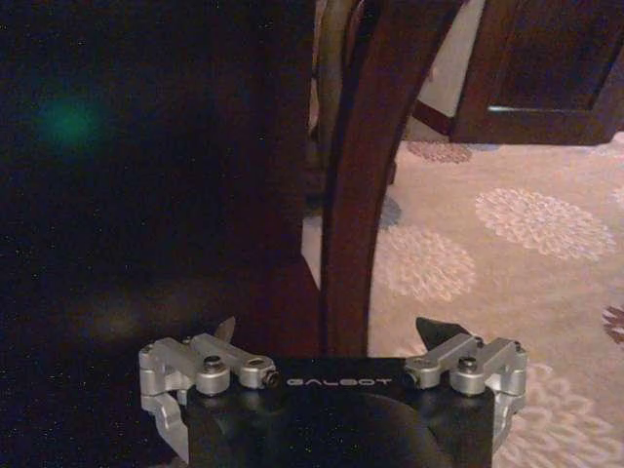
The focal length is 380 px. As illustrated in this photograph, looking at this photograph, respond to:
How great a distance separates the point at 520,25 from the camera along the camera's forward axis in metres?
1.584

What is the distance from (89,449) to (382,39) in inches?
26.73

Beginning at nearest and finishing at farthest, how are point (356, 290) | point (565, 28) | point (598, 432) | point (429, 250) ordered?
point (356, 290), point (598, 432), point (429, 250), point (565, 28)

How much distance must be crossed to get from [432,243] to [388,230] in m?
0.134

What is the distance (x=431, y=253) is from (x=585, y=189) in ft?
2.878

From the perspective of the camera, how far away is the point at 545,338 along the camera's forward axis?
2.825ft

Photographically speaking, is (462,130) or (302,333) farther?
(462,130)

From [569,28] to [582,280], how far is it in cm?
121.0

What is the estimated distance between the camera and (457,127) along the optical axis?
1807 millimetres

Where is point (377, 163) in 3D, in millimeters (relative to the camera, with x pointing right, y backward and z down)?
(75, -413, -79)

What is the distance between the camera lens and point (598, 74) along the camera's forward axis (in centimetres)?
173.6

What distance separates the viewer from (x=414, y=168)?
1.572 meters

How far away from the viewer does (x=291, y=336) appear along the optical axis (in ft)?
2.462

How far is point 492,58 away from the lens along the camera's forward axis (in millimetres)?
1651

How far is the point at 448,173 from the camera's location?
1.547 meters

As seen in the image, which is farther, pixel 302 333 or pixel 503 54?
pixel 503 54

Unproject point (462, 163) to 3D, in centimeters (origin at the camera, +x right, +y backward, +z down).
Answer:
(66.4, -164.1, -31.7)
